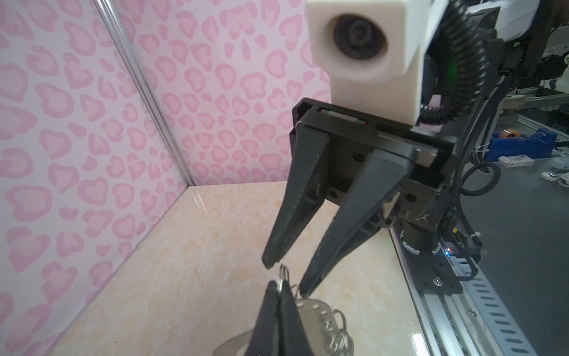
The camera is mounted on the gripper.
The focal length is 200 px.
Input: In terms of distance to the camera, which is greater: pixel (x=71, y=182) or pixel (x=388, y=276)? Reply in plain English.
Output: Of pixel (x=71, y=182) and pixel (x=388, y=276), the one sitting further away is pixel (x=71, y=182).
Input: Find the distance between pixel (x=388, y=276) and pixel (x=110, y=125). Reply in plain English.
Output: In the real scene, pixel (x=388, y=276) and pixel (x=110, y=125) are separated by 80.6 cm, point to point.
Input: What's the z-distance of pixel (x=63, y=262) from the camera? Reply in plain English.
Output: The camera depth at pixel (x=63, y=262) is 46.3 cm.
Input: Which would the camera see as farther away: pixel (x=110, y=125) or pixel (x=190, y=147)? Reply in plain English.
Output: Of pixel (x=110, y=125) and pixel (x=190, y=147), the one farther from the camera is pixel (x=190, y=147).
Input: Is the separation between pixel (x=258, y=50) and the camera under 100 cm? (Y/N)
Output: Y
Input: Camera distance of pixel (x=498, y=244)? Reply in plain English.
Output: Pixel (x=498, y=244) has a depth from the camera of 40.4 cm.
